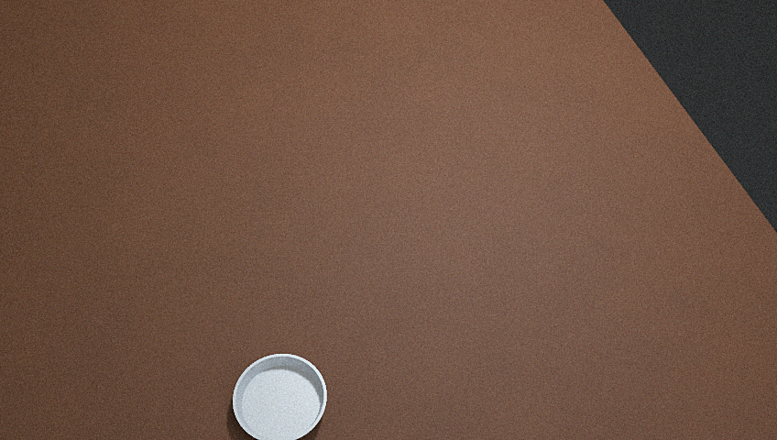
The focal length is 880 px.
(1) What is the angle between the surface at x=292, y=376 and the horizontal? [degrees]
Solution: 0
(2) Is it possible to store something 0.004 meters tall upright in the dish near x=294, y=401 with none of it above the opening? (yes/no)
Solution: Yes
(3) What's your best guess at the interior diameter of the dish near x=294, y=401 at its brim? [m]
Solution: 0.057
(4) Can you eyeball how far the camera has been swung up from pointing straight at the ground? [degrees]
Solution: 32
